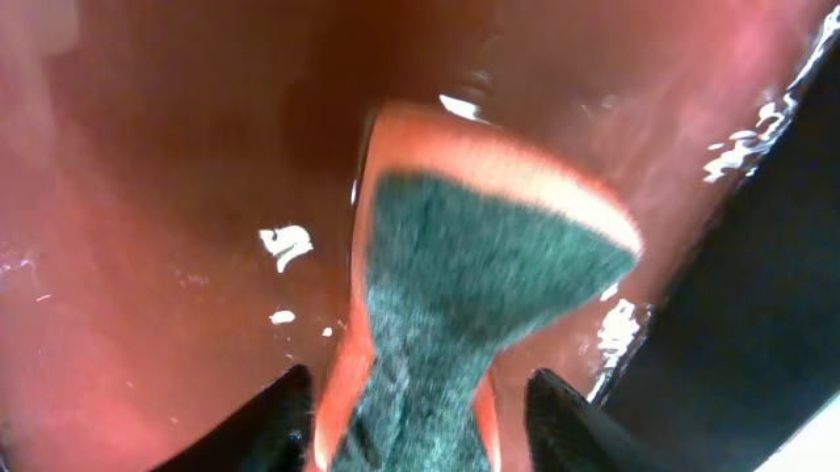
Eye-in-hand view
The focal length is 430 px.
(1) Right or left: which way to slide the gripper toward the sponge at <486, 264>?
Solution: Right, I think.
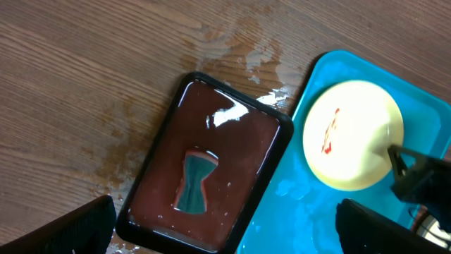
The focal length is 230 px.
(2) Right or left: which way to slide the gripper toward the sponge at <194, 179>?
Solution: Left, I think.
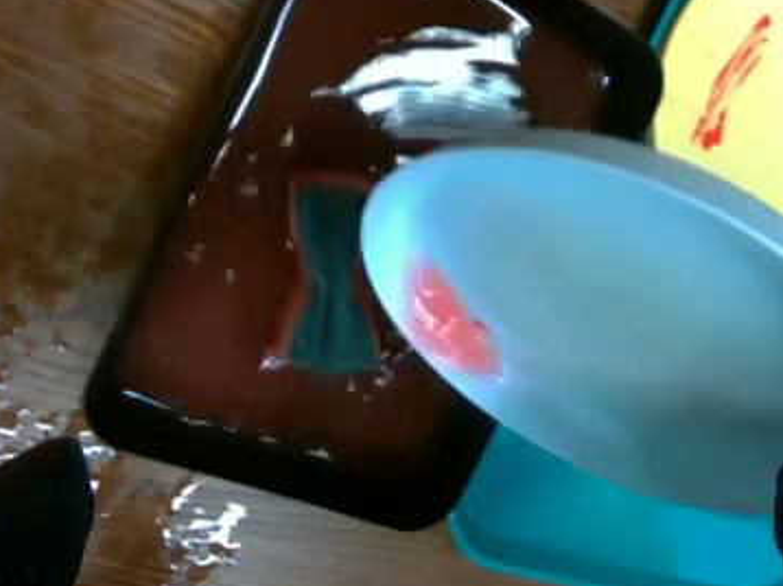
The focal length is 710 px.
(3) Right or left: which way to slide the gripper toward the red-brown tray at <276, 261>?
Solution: Left, I think.
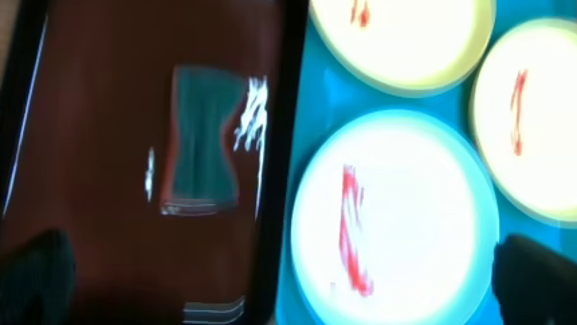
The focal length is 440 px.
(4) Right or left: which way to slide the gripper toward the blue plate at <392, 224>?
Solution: Right, I think.
